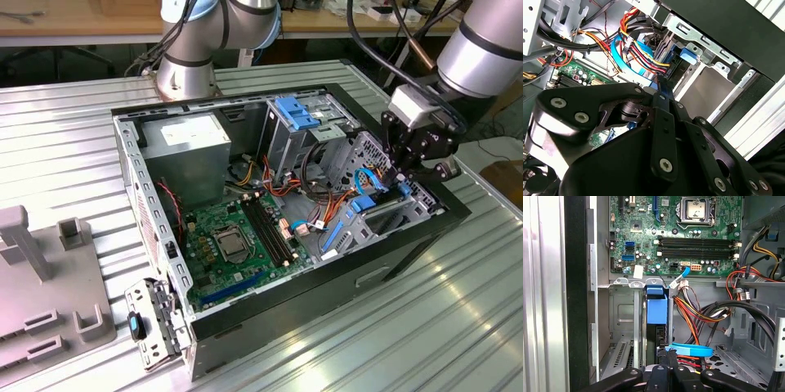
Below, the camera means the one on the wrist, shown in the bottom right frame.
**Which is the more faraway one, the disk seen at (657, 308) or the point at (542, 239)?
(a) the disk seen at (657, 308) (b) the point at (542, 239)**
b

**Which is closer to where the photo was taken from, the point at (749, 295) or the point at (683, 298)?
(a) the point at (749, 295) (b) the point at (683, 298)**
a

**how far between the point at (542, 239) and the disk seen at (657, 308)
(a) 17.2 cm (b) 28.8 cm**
b

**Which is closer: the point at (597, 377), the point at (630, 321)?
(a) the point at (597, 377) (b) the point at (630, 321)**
a

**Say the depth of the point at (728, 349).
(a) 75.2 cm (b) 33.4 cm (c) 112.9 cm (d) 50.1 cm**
b

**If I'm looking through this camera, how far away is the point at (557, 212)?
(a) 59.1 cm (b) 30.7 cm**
b

